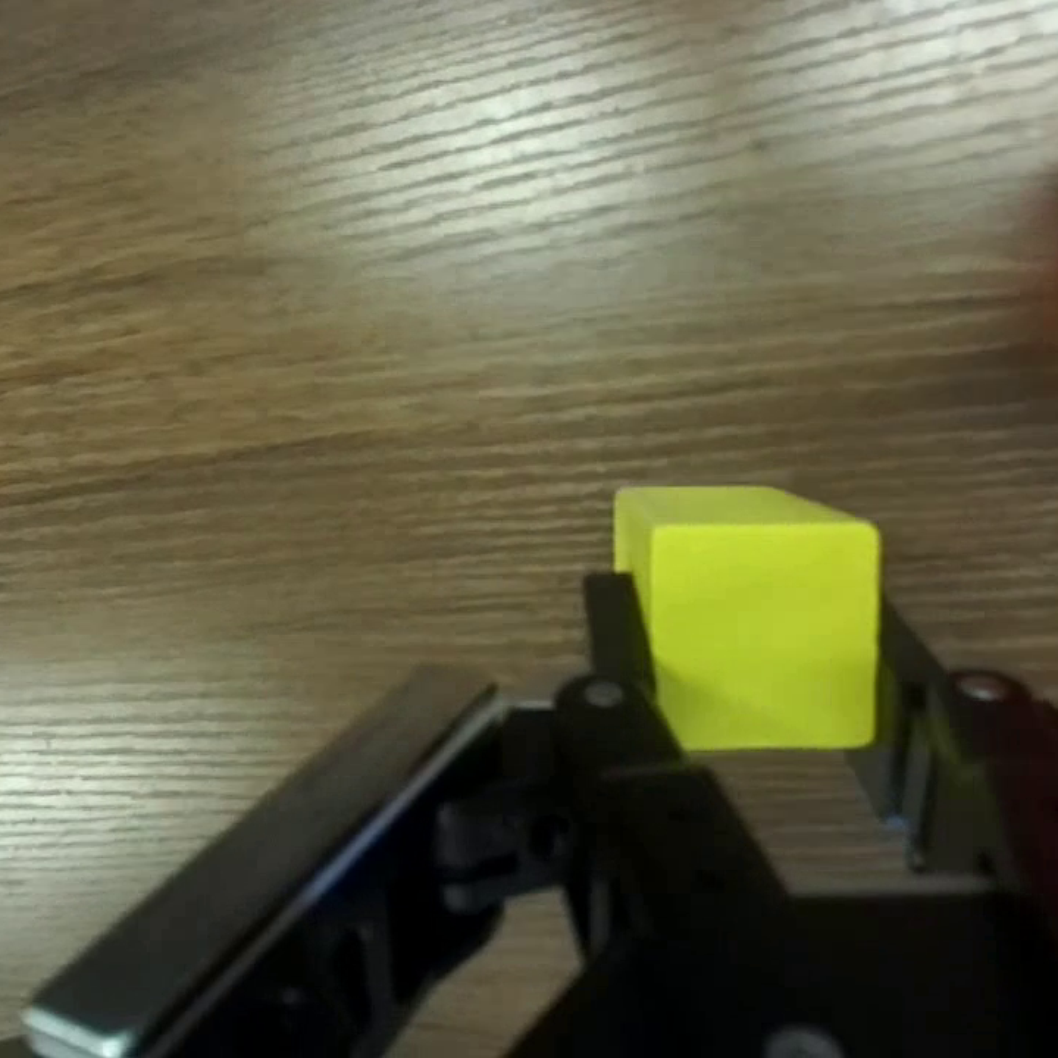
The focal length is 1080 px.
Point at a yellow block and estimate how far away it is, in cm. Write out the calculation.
Position in the image: (756, 563)
Edge pixels: (644, 618), (877, 618)
Span in the image = 877 - 644 = 233 px
Real span: about 3.2 cm
Depth = focal length * real span / span in the image = 1080 * 3.2 / 233 = 14.8 cm
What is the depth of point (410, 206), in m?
0.220
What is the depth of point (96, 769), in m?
0.255
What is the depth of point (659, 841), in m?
0.093
